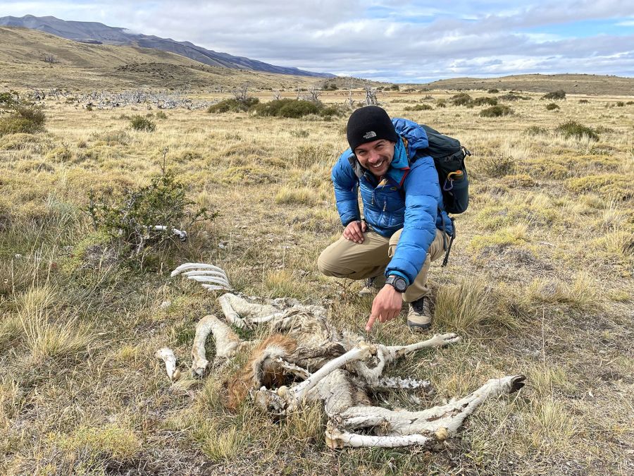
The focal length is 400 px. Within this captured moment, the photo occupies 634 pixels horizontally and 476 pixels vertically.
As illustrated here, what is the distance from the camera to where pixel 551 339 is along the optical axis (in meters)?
3.45

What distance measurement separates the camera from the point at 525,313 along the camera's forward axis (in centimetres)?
384

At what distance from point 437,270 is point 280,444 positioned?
10.5 ft

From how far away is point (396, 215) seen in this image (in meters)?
3.55

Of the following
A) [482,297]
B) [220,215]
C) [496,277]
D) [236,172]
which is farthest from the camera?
[236,172]

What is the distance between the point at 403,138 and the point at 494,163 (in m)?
7.89

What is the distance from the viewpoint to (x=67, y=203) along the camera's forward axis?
581 centimetres

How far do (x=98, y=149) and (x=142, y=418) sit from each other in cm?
1037

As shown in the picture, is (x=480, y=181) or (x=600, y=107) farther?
(x=600, y=107)

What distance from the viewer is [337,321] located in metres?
3.49

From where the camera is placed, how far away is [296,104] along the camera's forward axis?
22.9 meters

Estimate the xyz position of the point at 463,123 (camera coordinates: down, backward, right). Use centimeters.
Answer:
(-572, -1998, 732)

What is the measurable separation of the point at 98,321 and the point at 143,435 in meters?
1.43

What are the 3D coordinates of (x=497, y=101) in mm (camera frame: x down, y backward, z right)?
(-11266, -33062, 14895)

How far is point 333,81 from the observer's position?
2714 inches

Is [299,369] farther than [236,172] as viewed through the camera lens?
No

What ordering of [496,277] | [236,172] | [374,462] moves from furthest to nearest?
[236,172], [496,277], [374,462]

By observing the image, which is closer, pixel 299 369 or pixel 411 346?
pixel 299 369

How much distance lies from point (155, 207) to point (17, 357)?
2.46m

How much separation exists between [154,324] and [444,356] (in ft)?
7.74

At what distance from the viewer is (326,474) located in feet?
6.85

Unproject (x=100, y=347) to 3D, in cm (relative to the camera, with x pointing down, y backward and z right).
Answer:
(81, -298, -161)

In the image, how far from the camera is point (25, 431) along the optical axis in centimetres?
219
